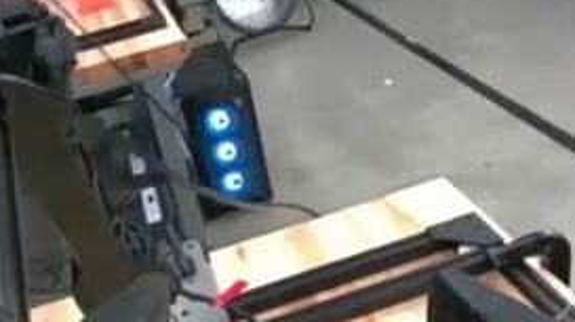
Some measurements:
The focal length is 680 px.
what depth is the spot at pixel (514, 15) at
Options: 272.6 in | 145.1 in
145.1 in
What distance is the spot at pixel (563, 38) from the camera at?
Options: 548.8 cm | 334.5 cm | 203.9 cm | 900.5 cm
334.5 cm
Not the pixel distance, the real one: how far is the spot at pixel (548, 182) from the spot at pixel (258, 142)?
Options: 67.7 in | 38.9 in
38.9 in
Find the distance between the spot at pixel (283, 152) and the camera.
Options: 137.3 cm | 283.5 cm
283.5 cm
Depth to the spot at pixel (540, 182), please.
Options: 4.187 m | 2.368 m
2.368 m
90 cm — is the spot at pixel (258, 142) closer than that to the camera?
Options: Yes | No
No
